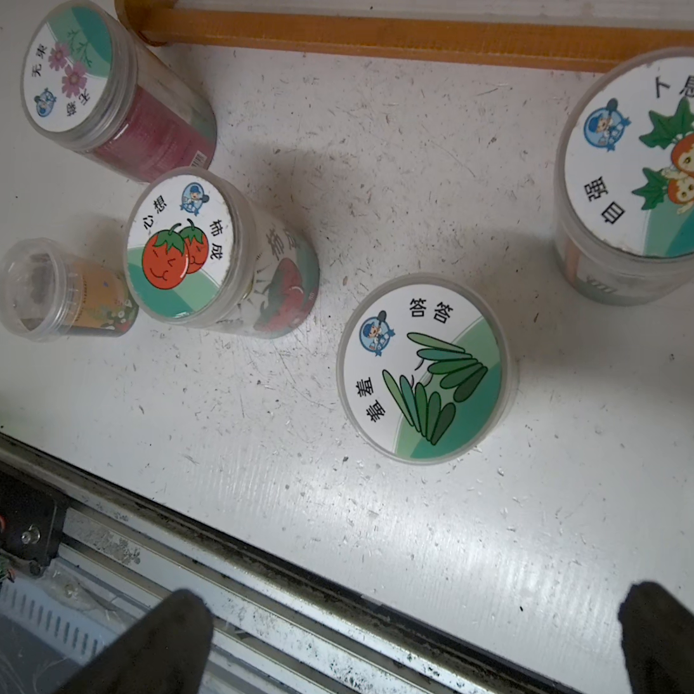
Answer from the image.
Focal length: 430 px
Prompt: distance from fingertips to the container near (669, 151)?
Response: 7.3 inches

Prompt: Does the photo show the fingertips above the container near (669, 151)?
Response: no

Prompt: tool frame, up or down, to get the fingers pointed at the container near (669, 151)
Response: up

